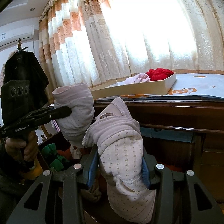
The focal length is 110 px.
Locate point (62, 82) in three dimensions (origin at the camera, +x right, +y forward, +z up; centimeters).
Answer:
(-71.6, 136.7, 43.1)

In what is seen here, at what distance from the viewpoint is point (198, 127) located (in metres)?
0.133

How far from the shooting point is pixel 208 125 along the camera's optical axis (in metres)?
0.119

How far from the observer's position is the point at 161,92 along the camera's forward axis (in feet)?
0.603

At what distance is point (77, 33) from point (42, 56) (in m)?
0.965

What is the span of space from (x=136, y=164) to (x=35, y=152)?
24.5cm

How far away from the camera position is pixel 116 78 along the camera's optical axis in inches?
35.08

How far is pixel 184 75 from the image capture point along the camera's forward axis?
1.394 ft

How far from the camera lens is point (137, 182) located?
0.077m

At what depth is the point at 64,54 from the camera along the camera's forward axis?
1.084 metres

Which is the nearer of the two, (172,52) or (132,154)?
(132,154)

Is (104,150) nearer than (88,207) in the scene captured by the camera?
Yes

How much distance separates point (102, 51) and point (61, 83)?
0.871 meters

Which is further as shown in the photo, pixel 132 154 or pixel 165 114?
pixel 165 114

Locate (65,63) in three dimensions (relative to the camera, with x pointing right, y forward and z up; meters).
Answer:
(-0.574, 1.128, 0.603)

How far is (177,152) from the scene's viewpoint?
22.0 cm

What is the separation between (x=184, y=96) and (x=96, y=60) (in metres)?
0.921
